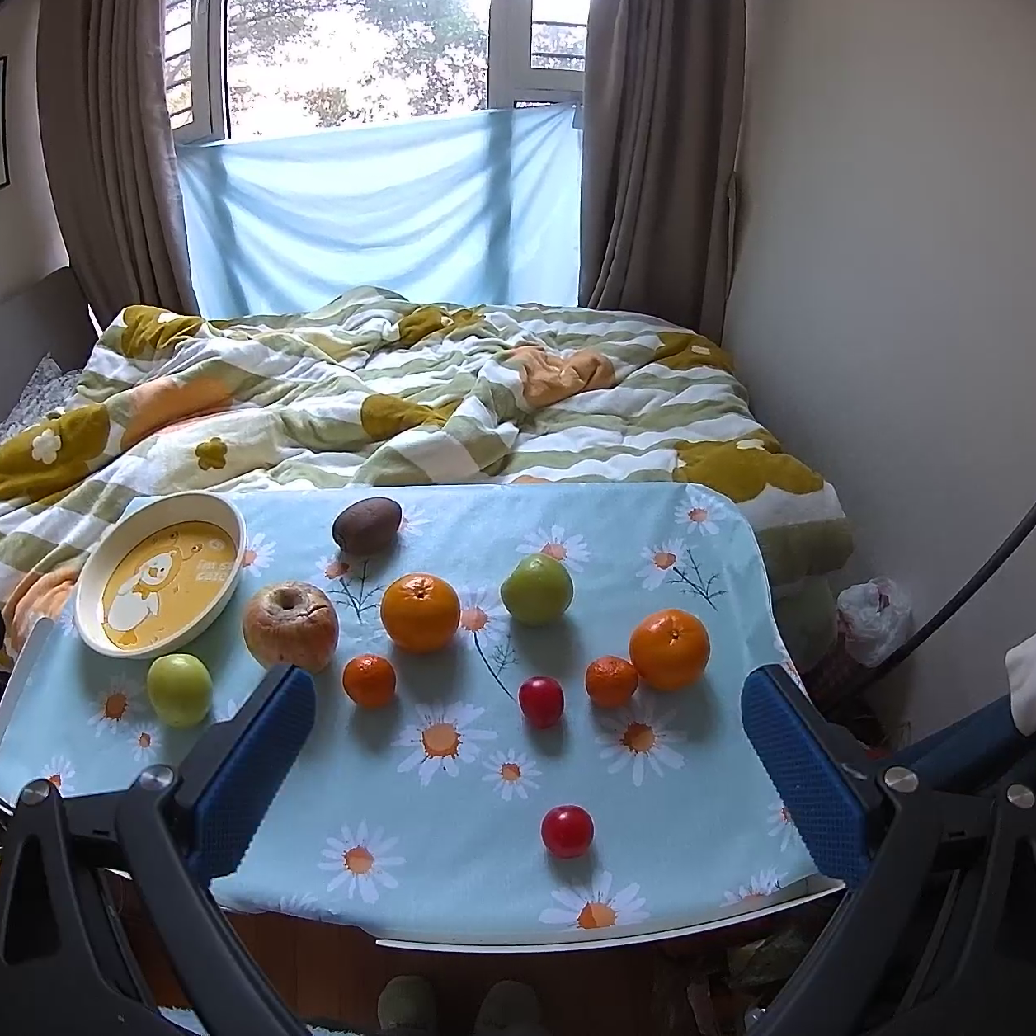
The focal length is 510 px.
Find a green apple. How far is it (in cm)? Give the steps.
Pixel: (539, 590)
Endpoints: (513, 616), (564, 565)
Span in the image = √((564 - 513)² + (616 - 565)²) = 72 px
True span ≈ 5.3 cm
Depth = focal length · true span / span in the image = 510 · 5.3 / 72 = 37.5 cm
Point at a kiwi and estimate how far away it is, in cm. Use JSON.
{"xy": [365, 527], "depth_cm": 42.3}
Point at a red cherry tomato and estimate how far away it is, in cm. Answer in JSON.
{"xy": [567, 829], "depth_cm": 25.7}
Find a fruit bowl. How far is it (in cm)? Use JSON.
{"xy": [163, 572], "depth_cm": 40.3}
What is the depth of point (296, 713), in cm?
10.0
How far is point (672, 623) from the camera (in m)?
0.341
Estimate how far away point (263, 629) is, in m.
0.308
